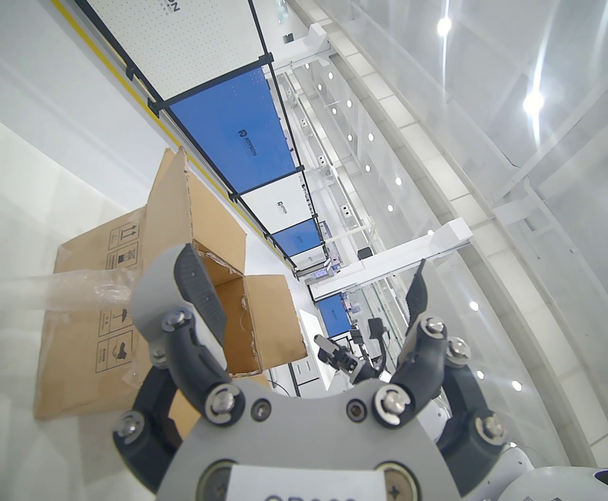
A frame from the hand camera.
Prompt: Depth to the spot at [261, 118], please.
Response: 2.46 m

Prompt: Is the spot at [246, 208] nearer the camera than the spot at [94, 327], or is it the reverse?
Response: The spot at [94, 327]

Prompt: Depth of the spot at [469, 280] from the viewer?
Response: 6.90 m

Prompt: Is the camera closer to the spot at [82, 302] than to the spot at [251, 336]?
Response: Yes

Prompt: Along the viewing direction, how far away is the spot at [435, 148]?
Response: 7.11 m

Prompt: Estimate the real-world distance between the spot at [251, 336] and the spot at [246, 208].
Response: 3.43 m

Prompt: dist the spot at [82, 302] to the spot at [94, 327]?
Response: 0.03 m

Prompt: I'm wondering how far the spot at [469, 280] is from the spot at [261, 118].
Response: 7.44 m

